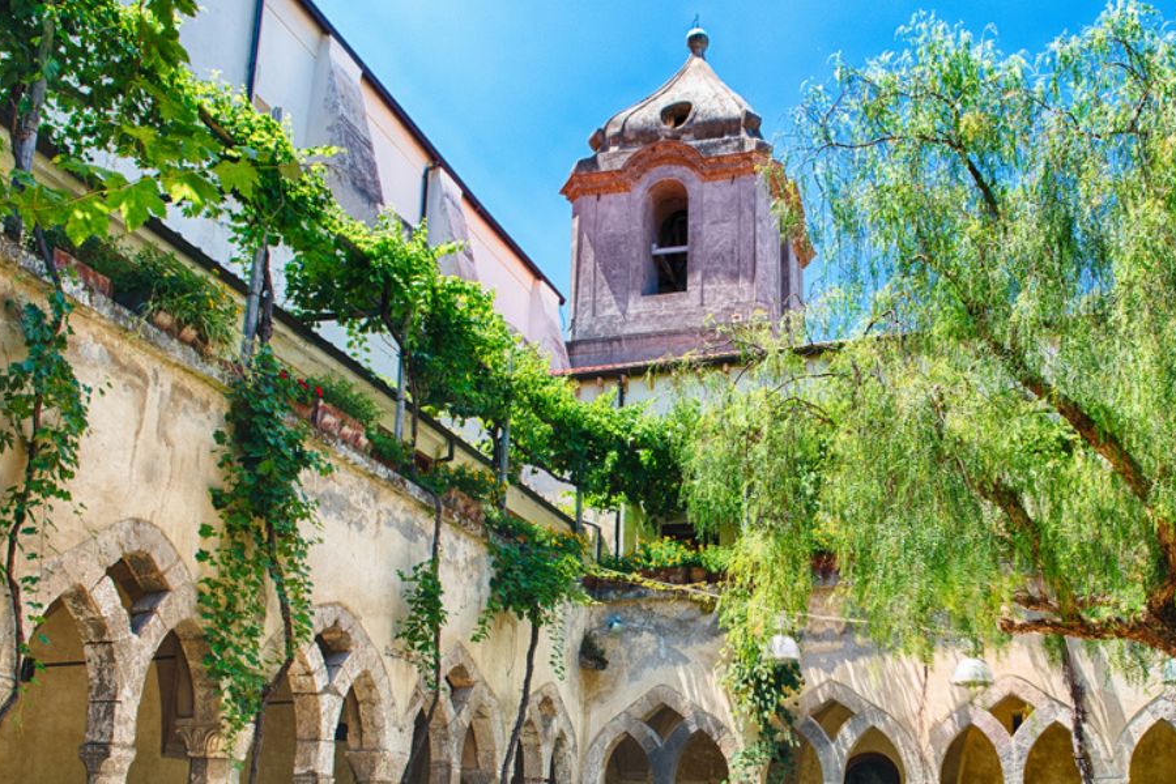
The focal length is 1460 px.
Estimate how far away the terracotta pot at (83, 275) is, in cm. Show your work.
Edge pixels: (53, 256), (113, 292)
Physical span ≈ 34.6 cm
Span in pixels = √((113 - 53)² + (292 - 256)²) = 70 px
Distance = focal length · physical span / span in pixels = 1460 · 34.6 / 70 = 721.7 cm
